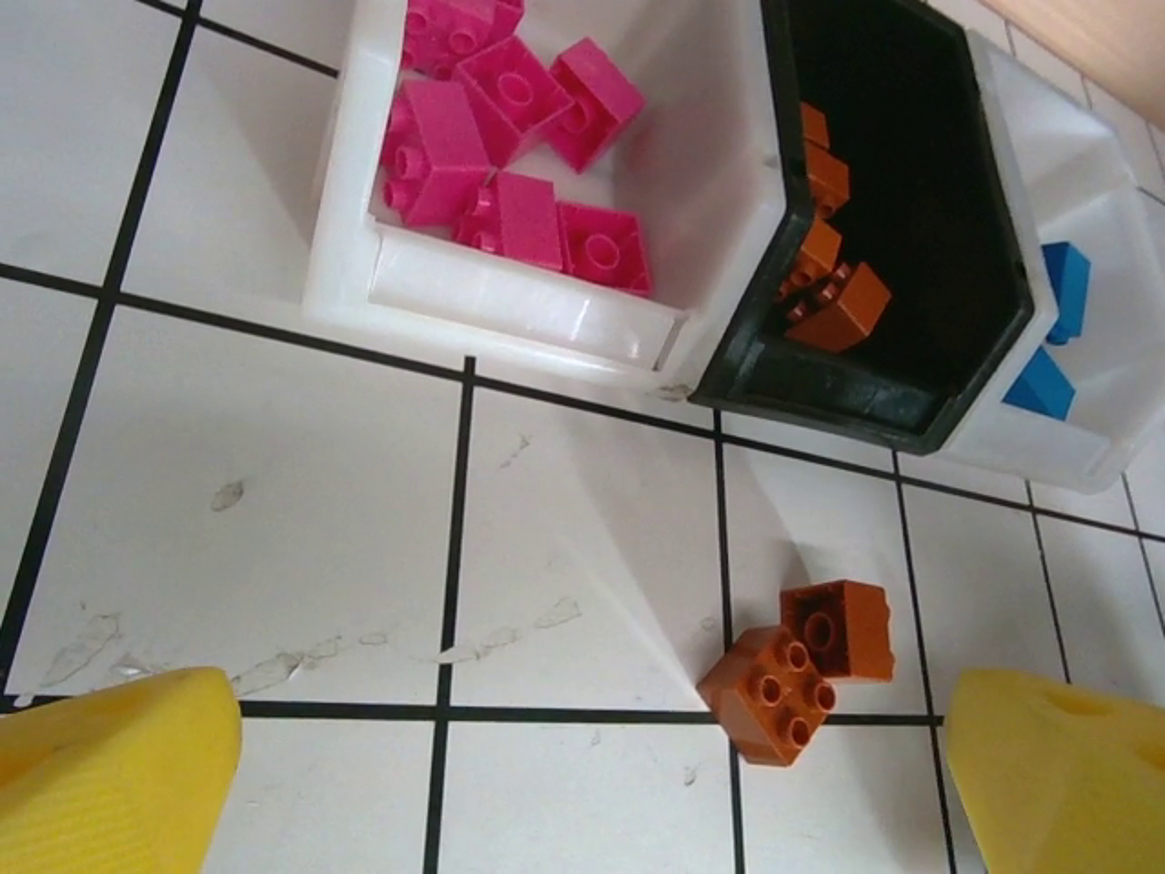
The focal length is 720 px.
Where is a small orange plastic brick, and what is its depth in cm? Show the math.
Location: (767, 692)
Edges: (730, 735), (809, 657)
Span in the image = sqrt((809 - 730)^2 + (735 - 657)^2) = 111 px
Real span: about 3.6 cm
Distance = focal length * real span / span in the image = 720 * 3.6 / 111 = 23.4 cm
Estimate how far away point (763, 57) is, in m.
0.226
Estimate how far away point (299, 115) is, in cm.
22.9
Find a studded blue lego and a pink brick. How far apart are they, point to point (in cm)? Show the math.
Studded blue lego: pixel (1069, 272), depth: about 33.4 cm
Pink brick: pixel (434, 159), depth: about 20.8 cm
Offset in the image plane: about 27.2 cm
Depth offset = 33.4 - 20.8 = 12.6 cm
Total distance = sqrt(offset in the image plane^2 + depth offset^2) = sqrt(27.2^2 + 12.6^2) = 30.0 cm
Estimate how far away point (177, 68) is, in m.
0.214
